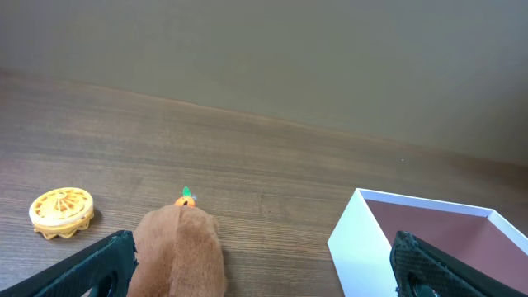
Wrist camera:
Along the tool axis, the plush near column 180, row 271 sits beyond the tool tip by 0.055 m.
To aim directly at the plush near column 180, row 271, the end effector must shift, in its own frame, down.
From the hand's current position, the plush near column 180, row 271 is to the left.
